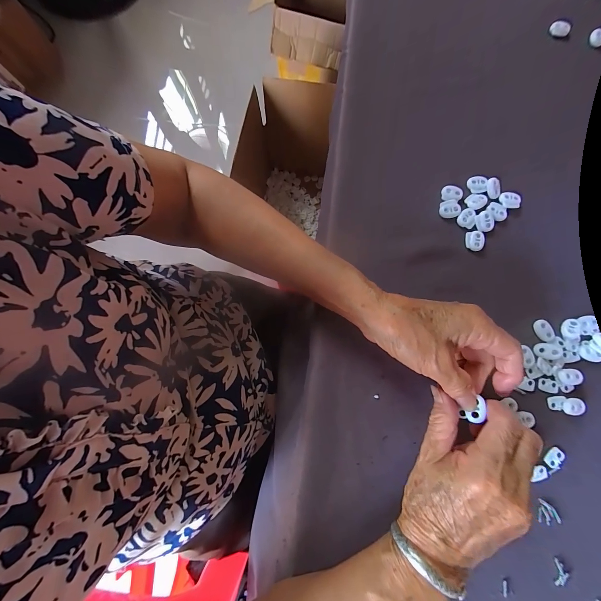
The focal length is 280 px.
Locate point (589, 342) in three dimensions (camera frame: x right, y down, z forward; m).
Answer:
(0.291, 0.043, 0.281)

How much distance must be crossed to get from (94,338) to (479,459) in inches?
10.50

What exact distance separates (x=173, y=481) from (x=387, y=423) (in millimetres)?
203

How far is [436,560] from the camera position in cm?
19.1

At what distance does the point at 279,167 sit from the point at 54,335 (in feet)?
2.882

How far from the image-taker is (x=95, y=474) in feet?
0.562

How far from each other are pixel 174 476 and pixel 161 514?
0.124 ft

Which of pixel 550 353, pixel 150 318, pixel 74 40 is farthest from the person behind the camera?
pixel 74 40

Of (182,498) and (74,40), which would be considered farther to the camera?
(74,40)

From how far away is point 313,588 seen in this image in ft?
0.734

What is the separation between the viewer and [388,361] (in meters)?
0.275

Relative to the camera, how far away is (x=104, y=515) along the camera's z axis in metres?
0.180

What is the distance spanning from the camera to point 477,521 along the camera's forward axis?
18.7cm

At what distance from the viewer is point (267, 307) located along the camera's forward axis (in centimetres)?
42.2

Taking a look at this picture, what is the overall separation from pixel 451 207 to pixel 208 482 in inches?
14.79

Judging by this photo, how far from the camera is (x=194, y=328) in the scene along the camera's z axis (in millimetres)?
282

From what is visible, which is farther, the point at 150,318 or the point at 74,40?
the point at 74,40

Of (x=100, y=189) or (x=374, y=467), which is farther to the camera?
(x=374, y=467)

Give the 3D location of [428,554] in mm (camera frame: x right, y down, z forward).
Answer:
(89, 176, 194)

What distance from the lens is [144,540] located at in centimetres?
24.8

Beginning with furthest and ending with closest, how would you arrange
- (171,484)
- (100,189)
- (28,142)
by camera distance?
(171,484) > (100,189) > (28,142)

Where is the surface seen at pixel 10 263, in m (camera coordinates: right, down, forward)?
(-0.143, -0.018, 0.137)

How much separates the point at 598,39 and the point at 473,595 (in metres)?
0.640
